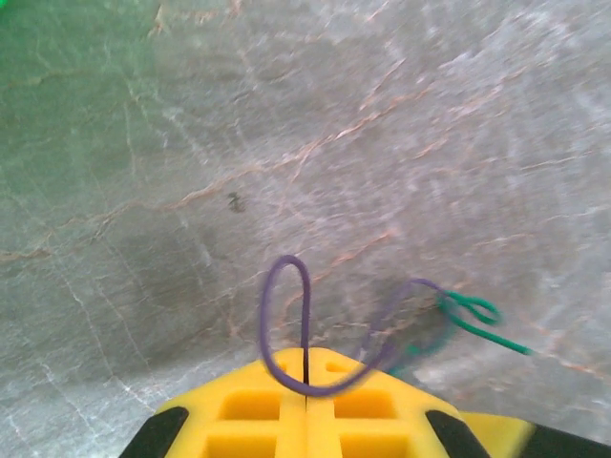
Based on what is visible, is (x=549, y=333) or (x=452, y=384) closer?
(x=452, y=384)

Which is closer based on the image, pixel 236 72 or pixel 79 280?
pixel 79 280

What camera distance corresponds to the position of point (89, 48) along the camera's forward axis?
0.436ft

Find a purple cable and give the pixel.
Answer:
(284, 272)

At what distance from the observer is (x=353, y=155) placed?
164mm

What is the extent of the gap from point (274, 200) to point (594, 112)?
7.85 inches

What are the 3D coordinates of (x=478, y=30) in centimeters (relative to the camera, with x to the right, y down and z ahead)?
(9.2, -10.3, 19.1)

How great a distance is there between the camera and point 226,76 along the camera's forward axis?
0.486 feet

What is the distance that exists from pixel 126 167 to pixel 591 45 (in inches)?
10.29

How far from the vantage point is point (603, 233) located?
210 mm

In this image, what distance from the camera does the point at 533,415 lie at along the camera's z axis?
0.186 meters

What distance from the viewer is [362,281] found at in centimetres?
16.1

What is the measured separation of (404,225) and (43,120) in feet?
0.477

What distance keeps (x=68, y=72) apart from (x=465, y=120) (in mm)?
172

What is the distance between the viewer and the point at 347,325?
15.7 cm

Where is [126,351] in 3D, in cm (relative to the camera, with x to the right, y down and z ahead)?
(-6.1, 4.3, 13.0)

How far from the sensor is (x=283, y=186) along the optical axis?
153 mm

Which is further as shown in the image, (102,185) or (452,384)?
(452,384)
